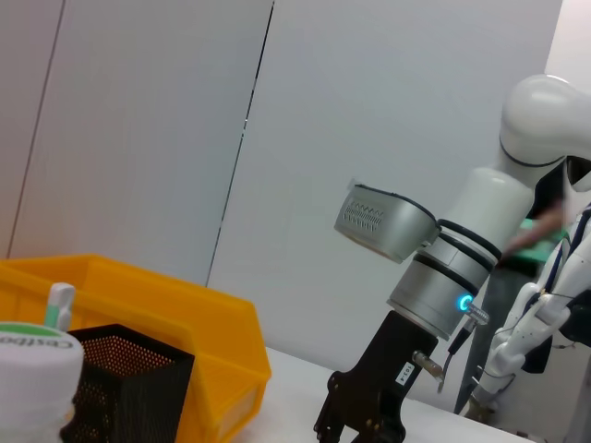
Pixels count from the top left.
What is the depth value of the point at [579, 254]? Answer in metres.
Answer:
It's 1.740m away.
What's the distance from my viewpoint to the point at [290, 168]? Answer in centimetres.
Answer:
It's 84.6cm away.
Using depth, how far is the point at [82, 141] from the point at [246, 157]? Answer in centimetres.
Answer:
approx 34.2cm
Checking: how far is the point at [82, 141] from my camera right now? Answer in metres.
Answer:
Depth: 0.555m.
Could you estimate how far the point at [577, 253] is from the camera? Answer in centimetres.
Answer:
It's 174.9cm away.
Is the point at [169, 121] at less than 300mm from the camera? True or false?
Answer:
False.
